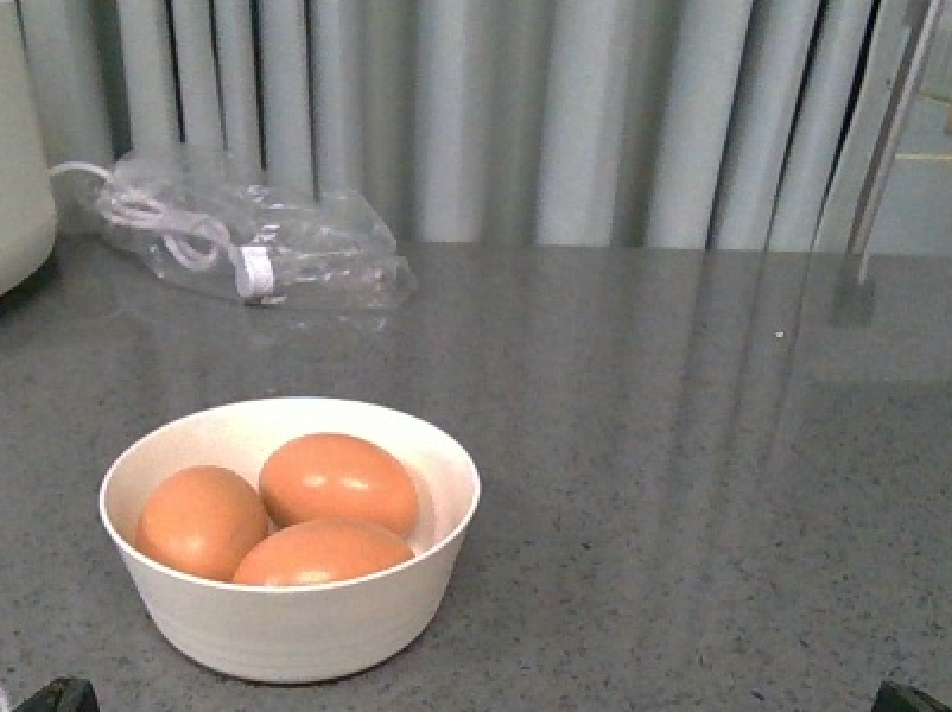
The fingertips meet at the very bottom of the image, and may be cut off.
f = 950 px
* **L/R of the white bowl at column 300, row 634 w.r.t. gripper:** Left
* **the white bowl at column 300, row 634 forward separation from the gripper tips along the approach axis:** 130 mm
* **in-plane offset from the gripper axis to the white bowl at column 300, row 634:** 33 mm left, 93 mm down
